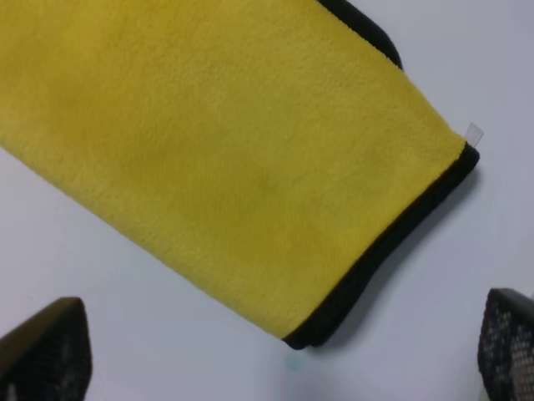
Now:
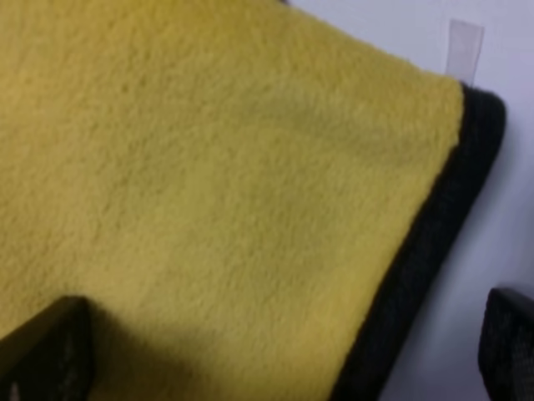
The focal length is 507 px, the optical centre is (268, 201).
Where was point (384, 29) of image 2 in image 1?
[440, 113]
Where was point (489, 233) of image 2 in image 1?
[451, 223]
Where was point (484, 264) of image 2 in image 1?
[443, 237]
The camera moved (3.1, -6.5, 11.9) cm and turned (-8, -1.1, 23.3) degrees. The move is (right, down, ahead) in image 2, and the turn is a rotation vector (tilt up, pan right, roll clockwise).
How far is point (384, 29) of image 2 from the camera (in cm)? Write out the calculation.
Match in image 1: (440, 113)
Lens distortion: small
Corrected for the turn = (440, 113) rotated by (8, 1.1, -23.3) degrees = (392, -28)
Disparity in y = -28 - 29 = -57 px
Pixels from centre = -28 - 201 = -229 px
Depth = (focal length * move down - pixels from centre * move ahead) / disparity = (507 * (-6.5) - (-229) * 11.9) / (-57) = (-3295.5 - (-2725.1)) / (-57) = -570.4 / (-57) = 10.0 cm
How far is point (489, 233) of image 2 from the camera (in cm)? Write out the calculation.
Match in image 1: (451, 223)
Lens distortion: small
Corrected for the turn = (451, 223) rotated by (8, 1.1, -23.3) degrees = (444, 76)
Disparity in y = 76 - 233 = -157 px
Pixels from centre = 76 - 201 = -125 px
Depth = (focal length * move down - pixels from centre * move ahead) / disparity = (507 * (-6.5) - (-125) * 11.9) / (-157) = (-3295.5 - (-1487.5)) / (-157) = -1808 / (-157) = 11.5 cm
